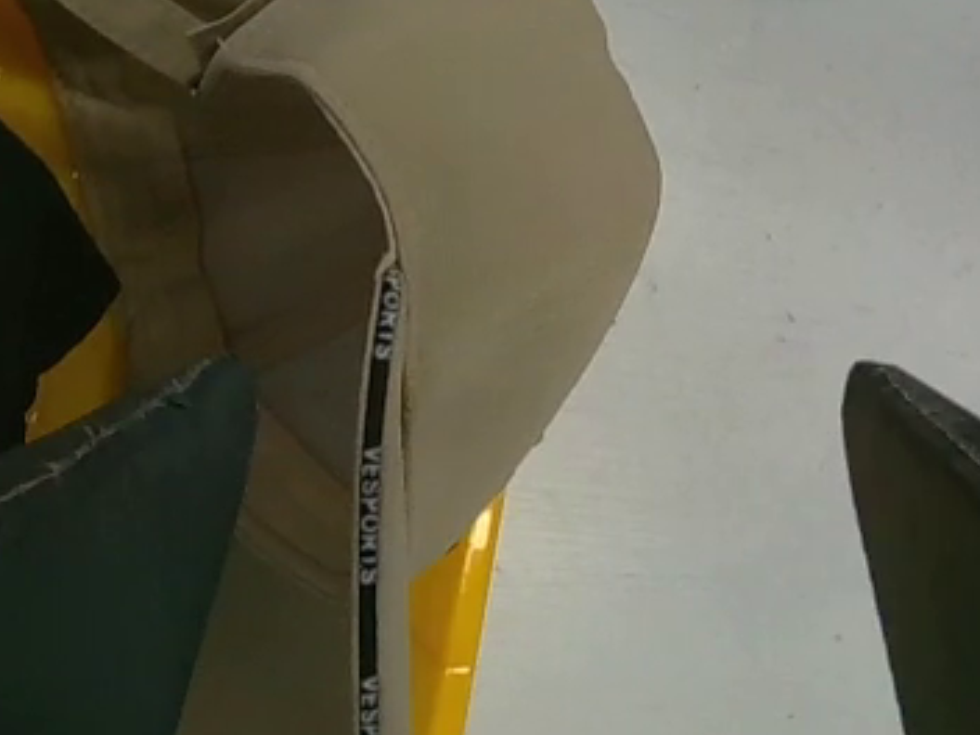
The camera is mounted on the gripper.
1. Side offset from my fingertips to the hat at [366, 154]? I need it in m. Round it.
left 0.03 m
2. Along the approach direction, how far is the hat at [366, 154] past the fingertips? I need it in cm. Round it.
around 5 cm
